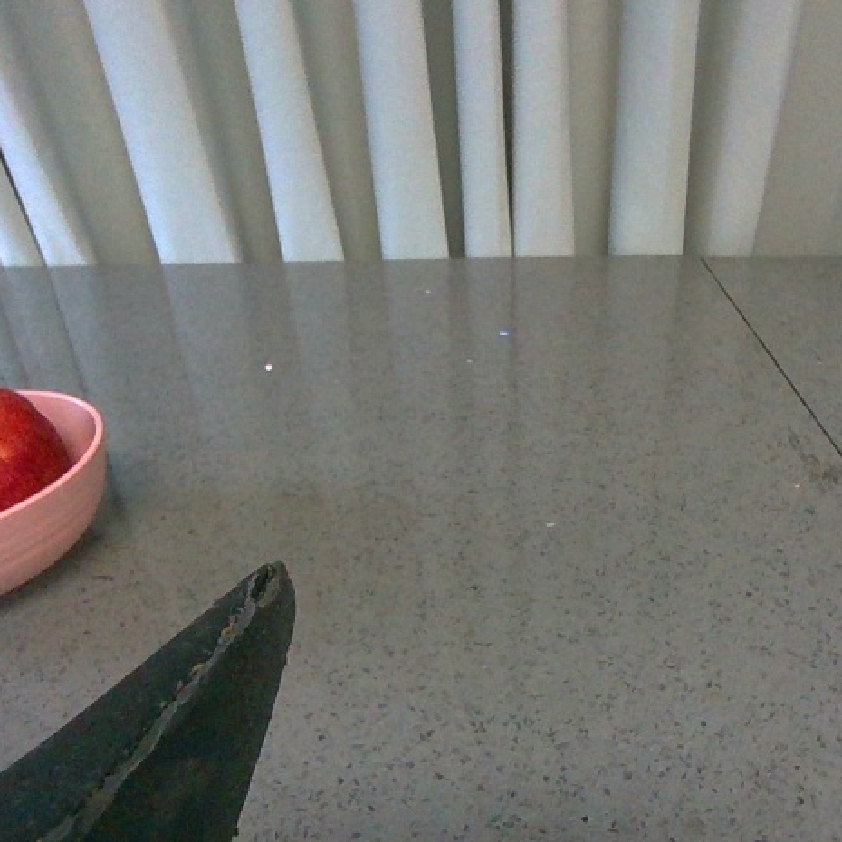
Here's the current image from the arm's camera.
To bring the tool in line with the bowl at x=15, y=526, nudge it left.
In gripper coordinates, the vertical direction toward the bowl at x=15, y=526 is down.
